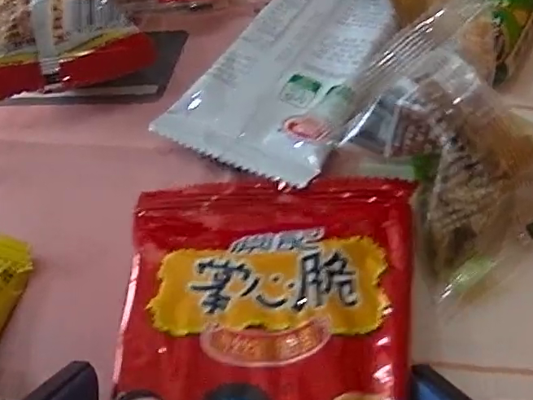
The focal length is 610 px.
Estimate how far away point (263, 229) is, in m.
0.155
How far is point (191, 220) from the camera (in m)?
0.159
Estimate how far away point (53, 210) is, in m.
0.225
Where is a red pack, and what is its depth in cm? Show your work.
Pixel: (262, 365)
Opposite edges: (118, 353), (408, 366)
Apparent size = sqrt((408 - 118)^2 + (366 - 353)^2) = 290 px
Real size: about 6.7 cm
Distance = focal length * real size / apparent size = 610 * 6.7 / 290 = 14.1 cm
